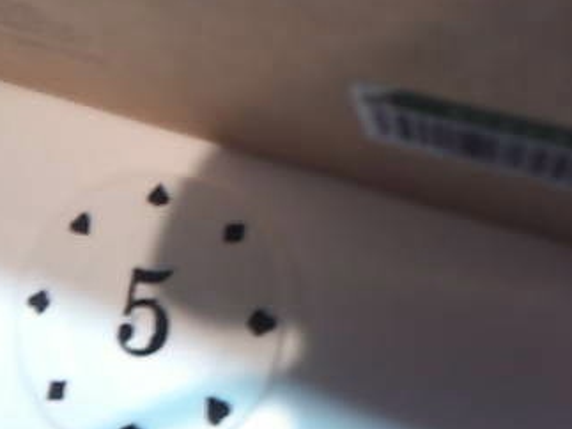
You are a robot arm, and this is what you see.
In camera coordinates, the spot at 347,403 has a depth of 4.0 inches.
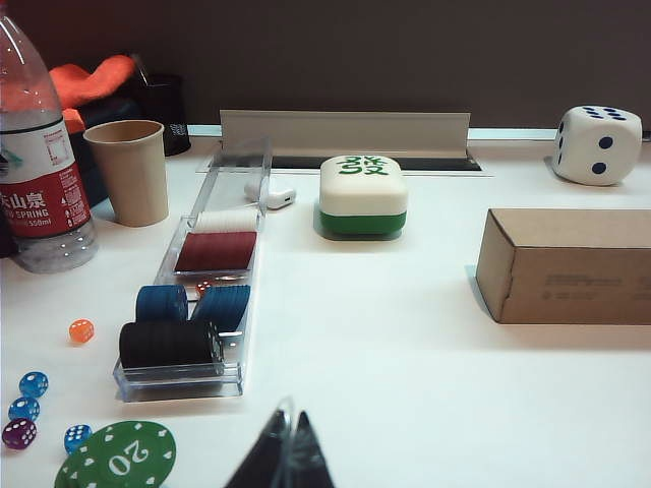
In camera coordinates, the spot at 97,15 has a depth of 25.3 inches.
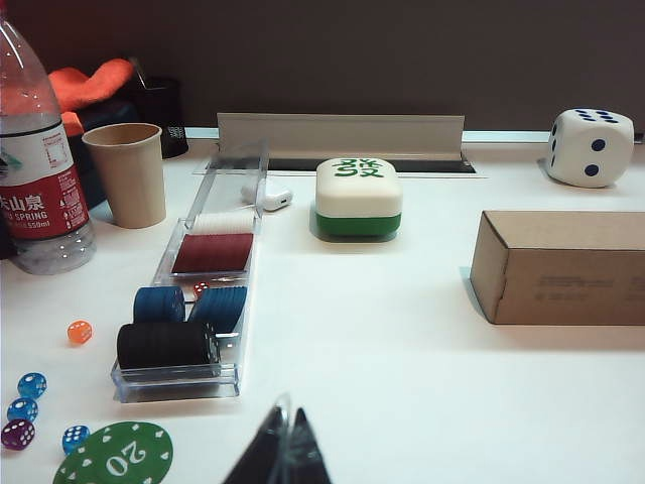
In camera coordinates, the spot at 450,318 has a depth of 14.1 inches.
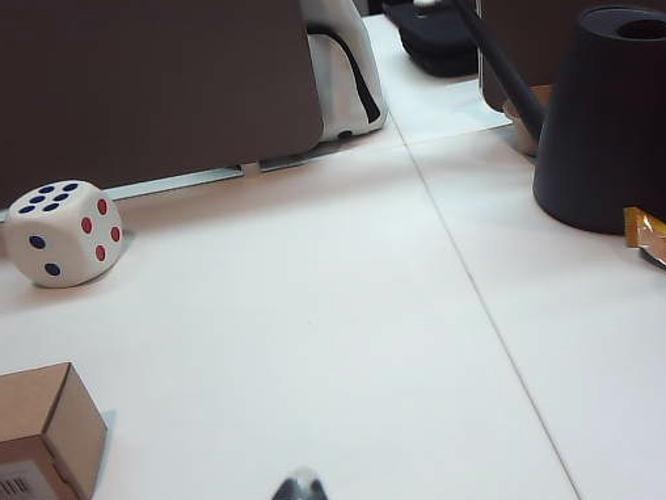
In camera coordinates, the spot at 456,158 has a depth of 27.7 inches.
